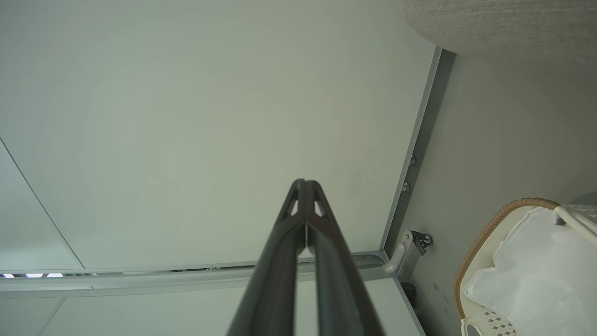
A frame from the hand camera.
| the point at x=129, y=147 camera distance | 614mm |
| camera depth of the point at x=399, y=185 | 773mm |
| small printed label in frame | no |
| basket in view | yes |
